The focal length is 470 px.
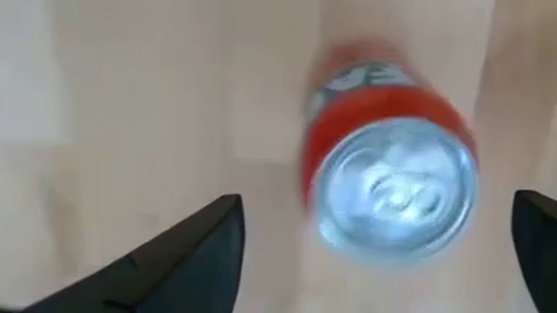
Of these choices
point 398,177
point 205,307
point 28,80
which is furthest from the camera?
point 28,80

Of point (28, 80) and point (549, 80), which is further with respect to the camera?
point (28, 80)

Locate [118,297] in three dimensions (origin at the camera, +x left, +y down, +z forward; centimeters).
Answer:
(2.0, 1.8, 6.4)

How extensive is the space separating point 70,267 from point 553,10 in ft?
1.09

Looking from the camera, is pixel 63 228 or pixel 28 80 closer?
pixel 28 80

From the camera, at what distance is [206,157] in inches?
11.27

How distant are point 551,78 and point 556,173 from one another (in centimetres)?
6.0

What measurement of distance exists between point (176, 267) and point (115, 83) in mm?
223

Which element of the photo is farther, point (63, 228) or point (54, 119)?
point (63, 228)

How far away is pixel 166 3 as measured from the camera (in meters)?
0.26

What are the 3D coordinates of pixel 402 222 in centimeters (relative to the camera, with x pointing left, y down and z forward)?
(-4.2, 2.2, 15.5)

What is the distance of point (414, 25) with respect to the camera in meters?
0.25

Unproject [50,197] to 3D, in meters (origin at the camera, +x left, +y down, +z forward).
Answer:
(0.138, 0.025, 0.305)

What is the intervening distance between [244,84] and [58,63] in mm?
102

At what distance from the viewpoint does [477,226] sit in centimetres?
28.9

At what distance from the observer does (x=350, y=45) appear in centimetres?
25.4

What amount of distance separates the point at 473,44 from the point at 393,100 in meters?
0.13

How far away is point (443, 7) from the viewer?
242mm

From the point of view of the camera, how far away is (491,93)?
257 mm

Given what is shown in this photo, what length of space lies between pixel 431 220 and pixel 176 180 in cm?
17.8

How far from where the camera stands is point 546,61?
9.75 inches

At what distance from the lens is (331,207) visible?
6.20 inches

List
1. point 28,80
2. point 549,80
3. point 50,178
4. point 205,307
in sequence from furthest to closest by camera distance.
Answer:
point 50,178 → point 28,80 → point 549,80 → point 205,307
